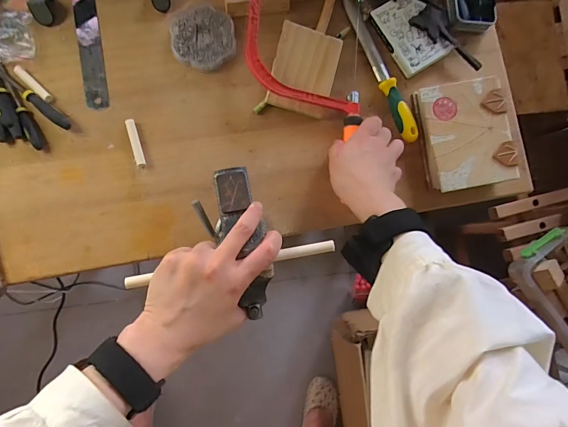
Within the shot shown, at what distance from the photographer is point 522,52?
0.923m

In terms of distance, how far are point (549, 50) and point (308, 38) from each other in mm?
825

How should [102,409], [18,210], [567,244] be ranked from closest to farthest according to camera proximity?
1. [102,409]
2. [18,210]
3. [567,244]

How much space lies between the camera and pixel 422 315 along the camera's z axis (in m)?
0.251

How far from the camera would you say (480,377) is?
21.6 cm

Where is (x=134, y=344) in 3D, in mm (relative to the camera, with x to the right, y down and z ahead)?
(-118, 104, 279)

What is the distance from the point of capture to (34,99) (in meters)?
0.403

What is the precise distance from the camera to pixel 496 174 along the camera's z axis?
0.419 m

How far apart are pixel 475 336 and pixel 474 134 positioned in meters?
0.284

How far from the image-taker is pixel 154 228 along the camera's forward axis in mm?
410

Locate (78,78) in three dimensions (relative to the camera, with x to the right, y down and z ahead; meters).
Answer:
(-0.242, -0.159, 0.416)

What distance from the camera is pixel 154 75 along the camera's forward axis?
0.426 metres

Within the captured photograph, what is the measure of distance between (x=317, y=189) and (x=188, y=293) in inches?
8.13

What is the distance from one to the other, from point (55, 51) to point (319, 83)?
0.313 metres

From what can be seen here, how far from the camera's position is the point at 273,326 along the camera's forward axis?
105.1cm

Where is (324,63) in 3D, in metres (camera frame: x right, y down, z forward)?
(0.049, -0.182, 0.429)

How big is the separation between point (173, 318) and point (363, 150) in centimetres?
24.7

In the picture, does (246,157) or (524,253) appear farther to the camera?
(524,253)

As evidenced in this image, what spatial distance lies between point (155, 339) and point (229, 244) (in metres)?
0.097

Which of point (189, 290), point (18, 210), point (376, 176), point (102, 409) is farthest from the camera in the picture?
point (18, 210)

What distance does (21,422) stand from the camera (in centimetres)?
22.7

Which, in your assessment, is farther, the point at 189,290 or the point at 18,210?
the point at 18,210

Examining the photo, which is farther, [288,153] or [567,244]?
[567,244]
